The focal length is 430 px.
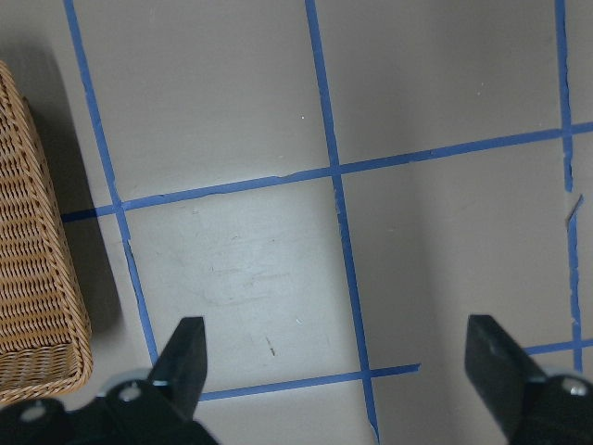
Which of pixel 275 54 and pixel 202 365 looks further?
pixel 275 54

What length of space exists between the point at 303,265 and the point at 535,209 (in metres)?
0.251

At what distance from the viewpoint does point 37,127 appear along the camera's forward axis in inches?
17.78

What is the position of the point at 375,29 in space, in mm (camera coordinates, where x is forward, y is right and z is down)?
(425, 70, -188)

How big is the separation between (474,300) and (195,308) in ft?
1.014

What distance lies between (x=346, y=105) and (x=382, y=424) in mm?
364

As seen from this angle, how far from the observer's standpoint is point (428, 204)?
456 mm

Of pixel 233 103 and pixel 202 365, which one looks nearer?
pixel 202 365

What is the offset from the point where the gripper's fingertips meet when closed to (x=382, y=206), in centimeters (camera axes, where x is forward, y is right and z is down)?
(29.9, 7.1, -5.4)

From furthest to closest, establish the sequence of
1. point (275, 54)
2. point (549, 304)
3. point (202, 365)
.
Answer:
point (549, 304) → point (275, 54) → point (202, 365)

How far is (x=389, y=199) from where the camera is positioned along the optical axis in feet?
1.497

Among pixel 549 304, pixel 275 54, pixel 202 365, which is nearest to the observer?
pixel 202 365

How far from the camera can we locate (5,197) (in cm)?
44.7

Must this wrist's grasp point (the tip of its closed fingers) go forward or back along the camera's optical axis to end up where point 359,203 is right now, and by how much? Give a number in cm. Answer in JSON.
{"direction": "forward", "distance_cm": 29.9}

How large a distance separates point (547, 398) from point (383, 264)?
0.375m

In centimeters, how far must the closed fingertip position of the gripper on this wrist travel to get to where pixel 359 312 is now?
33.1

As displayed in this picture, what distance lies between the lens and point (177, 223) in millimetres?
467

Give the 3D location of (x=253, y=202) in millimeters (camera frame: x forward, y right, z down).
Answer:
(461, -54, -19)

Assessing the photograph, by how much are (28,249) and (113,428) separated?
443 millimetres

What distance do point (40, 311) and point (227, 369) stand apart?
0.211 meters

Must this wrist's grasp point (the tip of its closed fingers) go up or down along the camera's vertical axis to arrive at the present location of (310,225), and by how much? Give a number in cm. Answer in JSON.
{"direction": "up", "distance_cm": 3.3}

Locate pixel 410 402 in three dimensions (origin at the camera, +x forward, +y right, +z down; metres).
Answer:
(0.499, 0.122, 0.210)

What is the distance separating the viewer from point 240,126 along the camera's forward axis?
0.446 metres

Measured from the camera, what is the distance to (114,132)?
0.451 metres

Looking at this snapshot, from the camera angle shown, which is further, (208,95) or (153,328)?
(153,328)

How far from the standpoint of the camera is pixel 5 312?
470mm

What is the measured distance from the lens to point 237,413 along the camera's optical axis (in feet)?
1.665
